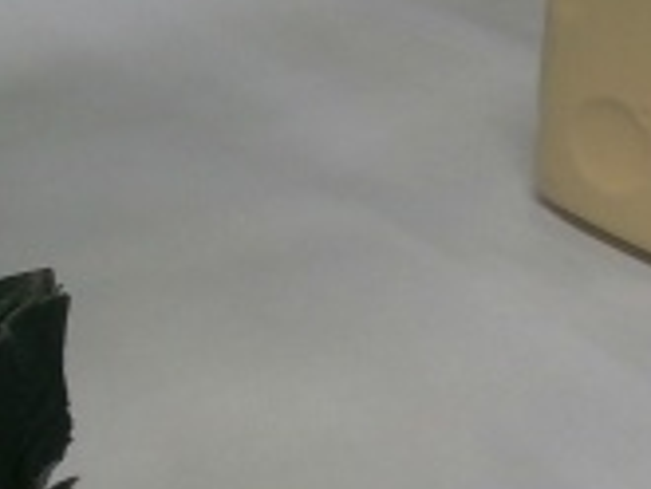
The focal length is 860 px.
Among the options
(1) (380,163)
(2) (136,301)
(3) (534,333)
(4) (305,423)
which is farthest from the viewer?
(1) (380,163)

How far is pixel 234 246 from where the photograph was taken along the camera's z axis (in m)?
0.326

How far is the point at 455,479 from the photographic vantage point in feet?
0.765

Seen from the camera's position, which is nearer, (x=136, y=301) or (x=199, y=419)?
(x=199, y=419)

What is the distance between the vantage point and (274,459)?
0.798 ft

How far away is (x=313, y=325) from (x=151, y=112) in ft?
0.579

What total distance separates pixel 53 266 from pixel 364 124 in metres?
0.153

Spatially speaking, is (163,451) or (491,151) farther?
(491,151)

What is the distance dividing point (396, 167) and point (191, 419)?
0.153 metres

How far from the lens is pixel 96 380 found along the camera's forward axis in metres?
0.273

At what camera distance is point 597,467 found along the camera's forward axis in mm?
233

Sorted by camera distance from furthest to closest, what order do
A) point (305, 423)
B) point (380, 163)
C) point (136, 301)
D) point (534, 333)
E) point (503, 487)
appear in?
point (380, 163) → point (136, 301) → point (534, 333) → point (305, 423) → point (503, 487)

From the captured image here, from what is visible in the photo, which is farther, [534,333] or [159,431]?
[534,333]

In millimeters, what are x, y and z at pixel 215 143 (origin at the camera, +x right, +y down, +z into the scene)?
(-50, -45, 389)

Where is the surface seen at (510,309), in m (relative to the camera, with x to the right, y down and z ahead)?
(0.062, 0.022, 0.287)

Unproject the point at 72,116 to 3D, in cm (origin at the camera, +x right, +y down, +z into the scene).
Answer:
(-12.3, -6.2, 41.9)

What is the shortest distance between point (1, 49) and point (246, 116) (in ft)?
0.580

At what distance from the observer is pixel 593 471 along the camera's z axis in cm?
23.2

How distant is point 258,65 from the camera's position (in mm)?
450

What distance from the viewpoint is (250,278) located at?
0.309m

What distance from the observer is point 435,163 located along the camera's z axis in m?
0.362

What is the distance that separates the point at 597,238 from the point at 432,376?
0.093 metres

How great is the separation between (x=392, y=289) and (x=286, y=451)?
0.255 feet
